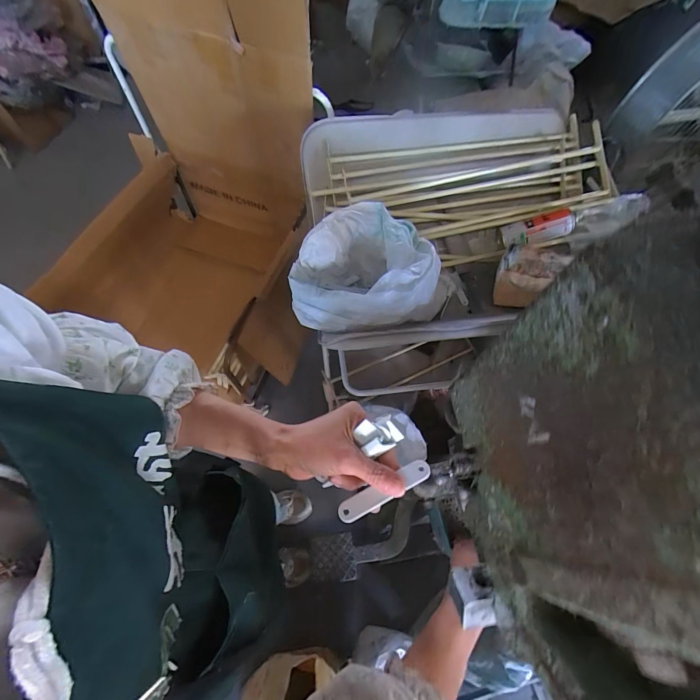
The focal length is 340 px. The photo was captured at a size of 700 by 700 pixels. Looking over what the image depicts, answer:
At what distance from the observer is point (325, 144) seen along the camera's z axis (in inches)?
35.14

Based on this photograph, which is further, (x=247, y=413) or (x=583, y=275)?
(x=247, y=413)

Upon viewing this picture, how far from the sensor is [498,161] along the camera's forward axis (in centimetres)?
92.0

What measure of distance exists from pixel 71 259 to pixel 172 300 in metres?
0.473

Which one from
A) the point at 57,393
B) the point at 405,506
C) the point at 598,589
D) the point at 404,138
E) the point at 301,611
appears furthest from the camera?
the point at 301,611

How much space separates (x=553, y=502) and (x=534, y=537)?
25 mm

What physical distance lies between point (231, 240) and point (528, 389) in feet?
5.903

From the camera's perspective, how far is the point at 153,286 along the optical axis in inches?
65.05

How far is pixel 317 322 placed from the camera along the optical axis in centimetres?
69.4

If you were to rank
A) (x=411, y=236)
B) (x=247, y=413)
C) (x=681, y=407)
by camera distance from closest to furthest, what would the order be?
1. (x=681, y=407)
2. (x=247, y=413)
3. (x=411, y=236)

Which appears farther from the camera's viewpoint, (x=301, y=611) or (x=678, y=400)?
(x=301, y=611)

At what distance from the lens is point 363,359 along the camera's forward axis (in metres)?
1.305

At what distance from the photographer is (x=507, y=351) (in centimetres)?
13.0

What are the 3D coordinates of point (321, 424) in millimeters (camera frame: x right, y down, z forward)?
(-26, 69, 314)

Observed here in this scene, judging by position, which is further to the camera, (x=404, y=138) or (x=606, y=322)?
(x=404, y=138)

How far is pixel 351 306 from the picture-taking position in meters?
0.629

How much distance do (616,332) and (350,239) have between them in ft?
2.116

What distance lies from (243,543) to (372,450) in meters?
0.262

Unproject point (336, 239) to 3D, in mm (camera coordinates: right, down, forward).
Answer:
(-26, -218, 672)

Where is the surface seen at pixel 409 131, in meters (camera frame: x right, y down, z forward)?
(0.160, -0.586, 0.907)

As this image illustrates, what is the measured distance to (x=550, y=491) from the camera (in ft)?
0.380

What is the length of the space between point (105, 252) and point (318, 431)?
179.0 centimetres

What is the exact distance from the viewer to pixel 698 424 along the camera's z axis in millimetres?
68
